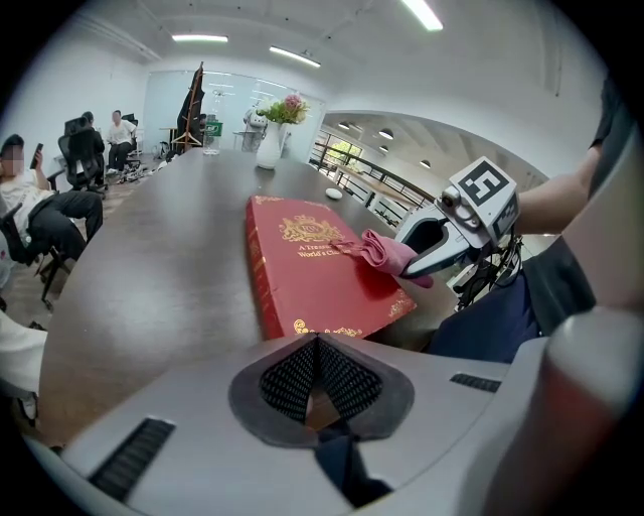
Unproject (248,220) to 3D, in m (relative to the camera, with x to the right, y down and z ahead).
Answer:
(-0.115, -0.062, 0.236)

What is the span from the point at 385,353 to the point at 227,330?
0.139m

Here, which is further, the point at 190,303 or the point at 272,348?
the point at 190,303

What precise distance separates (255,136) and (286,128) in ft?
5.602

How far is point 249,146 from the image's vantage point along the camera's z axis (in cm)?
259.1

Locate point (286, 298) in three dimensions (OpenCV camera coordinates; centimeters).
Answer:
(-2.8, 3.8, 13.4)

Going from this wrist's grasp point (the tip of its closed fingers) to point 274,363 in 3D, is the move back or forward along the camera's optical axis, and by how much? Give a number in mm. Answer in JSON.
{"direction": "back", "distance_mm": 42}

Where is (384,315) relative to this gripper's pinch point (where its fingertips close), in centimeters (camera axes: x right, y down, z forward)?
(6.7, 1.2, 4.4)

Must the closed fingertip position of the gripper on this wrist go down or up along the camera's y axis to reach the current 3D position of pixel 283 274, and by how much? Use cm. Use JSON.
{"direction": "up", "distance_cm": 3.5}

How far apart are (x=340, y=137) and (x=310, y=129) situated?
1.456 meters

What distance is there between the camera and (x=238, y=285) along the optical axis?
0.550 ft

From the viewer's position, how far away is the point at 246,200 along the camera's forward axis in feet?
1.083

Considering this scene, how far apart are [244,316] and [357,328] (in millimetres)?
115

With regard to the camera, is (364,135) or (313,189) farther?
(364,135)

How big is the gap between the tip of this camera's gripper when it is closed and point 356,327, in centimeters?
3.9

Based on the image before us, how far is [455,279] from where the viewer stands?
1.686 meters

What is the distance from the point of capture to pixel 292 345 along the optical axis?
0.088m

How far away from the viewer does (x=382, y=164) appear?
485.4 cm

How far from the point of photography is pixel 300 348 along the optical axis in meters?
0.088

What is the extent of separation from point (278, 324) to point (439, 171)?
603.9cm

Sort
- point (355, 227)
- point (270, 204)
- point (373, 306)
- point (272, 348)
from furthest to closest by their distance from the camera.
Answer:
point (355, 227) > point (270, 204) > point (373, 306) > point (272, 348)

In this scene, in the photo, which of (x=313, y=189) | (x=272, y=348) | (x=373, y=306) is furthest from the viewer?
(x=313, y=189)

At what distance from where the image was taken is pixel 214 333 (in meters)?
0.120

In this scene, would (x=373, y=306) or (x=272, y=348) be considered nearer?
(x=272, y=348)

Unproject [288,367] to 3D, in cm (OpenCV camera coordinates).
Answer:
(-1.7, 6.5, 7.6)

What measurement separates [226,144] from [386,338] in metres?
4.559

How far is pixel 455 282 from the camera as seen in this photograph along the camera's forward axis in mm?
1685
